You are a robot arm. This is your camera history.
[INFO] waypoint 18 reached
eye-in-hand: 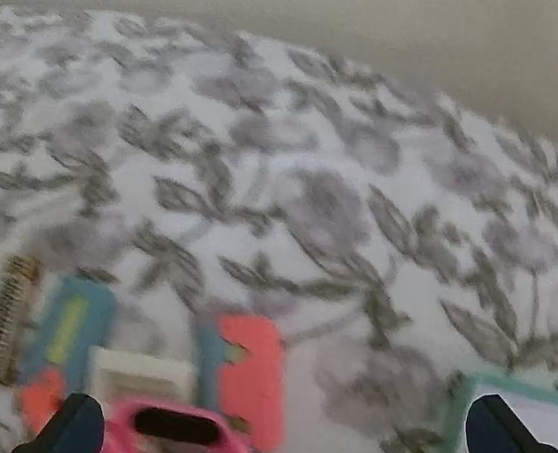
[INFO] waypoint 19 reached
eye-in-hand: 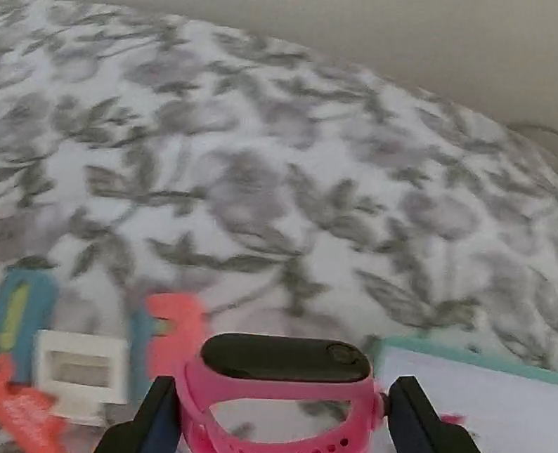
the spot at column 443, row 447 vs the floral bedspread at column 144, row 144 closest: the spot at column 443, row 447
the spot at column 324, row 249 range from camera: 29 centimeters
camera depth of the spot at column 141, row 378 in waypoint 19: 21 centimeters
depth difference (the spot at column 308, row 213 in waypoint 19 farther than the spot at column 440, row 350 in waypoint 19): 6 centimeters
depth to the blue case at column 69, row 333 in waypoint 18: 21 centimeters
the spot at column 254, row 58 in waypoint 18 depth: 39 centimeters
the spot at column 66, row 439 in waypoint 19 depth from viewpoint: 20 centimeters
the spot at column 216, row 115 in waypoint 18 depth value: 34 centimeters
